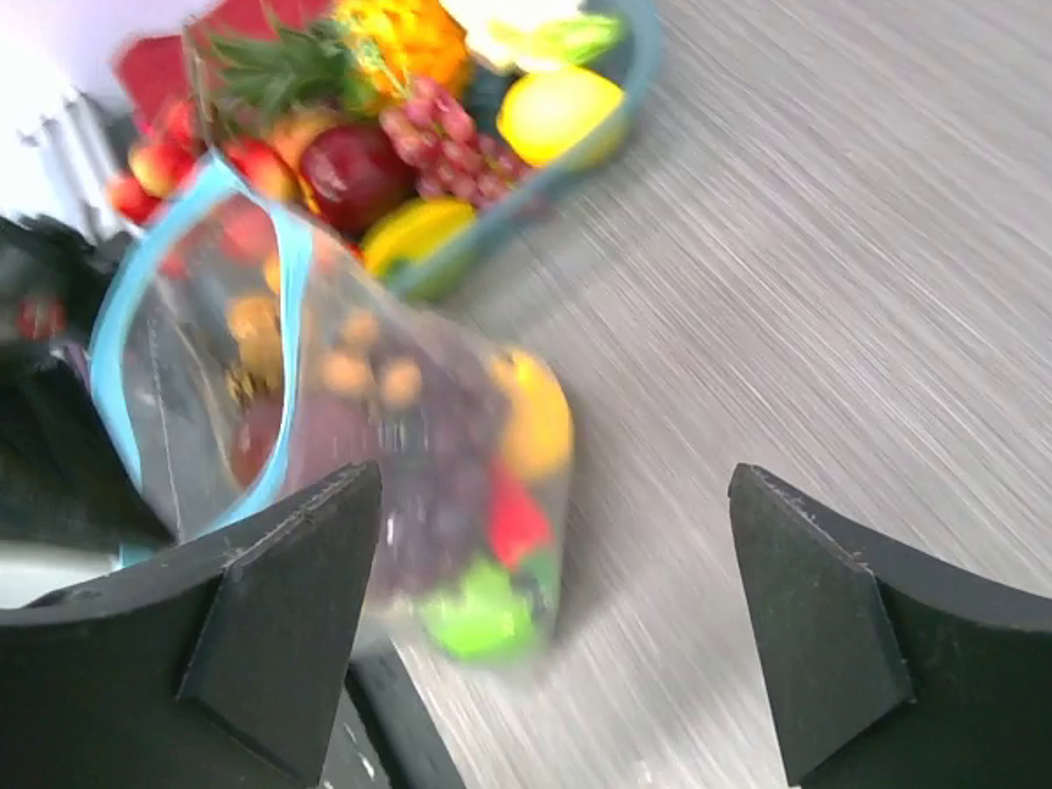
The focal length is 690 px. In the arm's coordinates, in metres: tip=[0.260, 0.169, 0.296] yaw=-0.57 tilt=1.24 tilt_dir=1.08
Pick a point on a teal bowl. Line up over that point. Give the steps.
Teal bowl: pixel (635, 44)
Going straight down, the gripper lands at: (665, 590)
Offset right in the image ≈ 0.002 m
Offset up in the image ≈ 0.336 m
Image right, in the arm's axes = (cos(yaw), sin(yaw)) = (cos(-0.57), sin(-0.57)) = (0.842, -0.540)
Image up, in the arm's axes = (-sin(yaw), cos(yaw)) = (0.540, 0.842)
Move = offset right × image right + offset up × image up = 0.002 × (0.842, -0.540) + 0.336 × (0.540, 0.842) = (0.183, 0.282) m
New position = tip + move = (0.260, 0.169) + (0.183, 0.282) = (0.443, 0.451) m
Distance to move = √(0.183² + 0.282²) = 0.336 m
Already lined up (within 0.02 m)? 0.336 ≥ 0.02, so no
